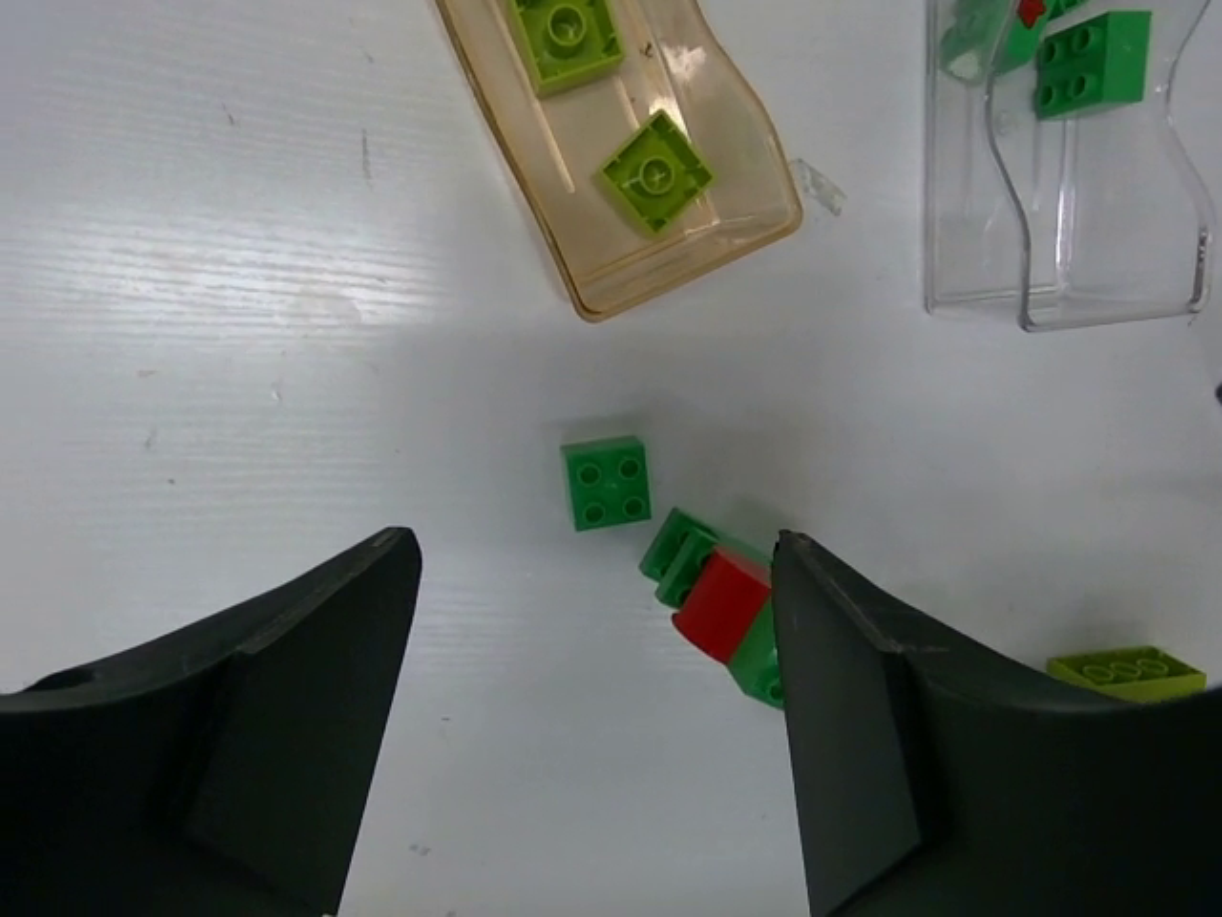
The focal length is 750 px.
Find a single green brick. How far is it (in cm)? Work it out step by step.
Pixel: (613, 482)
Opposite edges: (601, 440), (614, 525)
Size in the image = √((614 − 601)² + (525 − 440)²) = 86 px
Physical size ≈ 3.4 cm
Depth = focal length × physical size / size in the image = 750 × 3.4 / 86 = 29.7 cm
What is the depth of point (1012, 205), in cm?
32.3
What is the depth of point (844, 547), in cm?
34.6
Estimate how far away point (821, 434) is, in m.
0.33
